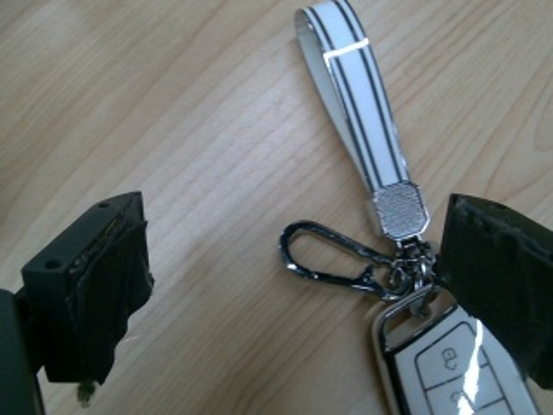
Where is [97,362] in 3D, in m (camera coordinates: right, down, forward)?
(-0.034, 0.029, 0.069)

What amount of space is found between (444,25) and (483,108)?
3.7 cm

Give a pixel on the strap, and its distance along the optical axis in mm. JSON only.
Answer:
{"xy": [360, 104], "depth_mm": 125}

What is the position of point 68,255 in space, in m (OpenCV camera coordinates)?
(-0.037, 0.008, 0.064)

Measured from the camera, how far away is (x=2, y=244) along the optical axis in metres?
0.130

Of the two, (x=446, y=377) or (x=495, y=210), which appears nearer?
(x=495, y=210)

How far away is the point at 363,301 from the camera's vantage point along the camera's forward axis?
5.18 inches

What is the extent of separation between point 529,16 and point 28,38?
200 mm

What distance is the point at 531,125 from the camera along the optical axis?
14.6 cm

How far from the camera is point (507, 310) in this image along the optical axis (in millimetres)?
77

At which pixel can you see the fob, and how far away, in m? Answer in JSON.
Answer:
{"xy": [450, 370], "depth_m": 0.113}

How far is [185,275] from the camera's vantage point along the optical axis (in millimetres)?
131

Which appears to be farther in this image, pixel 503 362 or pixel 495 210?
pixel 503 362

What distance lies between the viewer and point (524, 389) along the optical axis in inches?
4.45

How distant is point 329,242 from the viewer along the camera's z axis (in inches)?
5.27

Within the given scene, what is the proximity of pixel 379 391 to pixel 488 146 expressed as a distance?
0.318ft

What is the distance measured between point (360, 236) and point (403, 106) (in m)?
0.053

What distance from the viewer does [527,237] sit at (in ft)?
0.237

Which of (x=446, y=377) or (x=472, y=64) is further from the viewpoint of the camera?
(x=472, y=64)
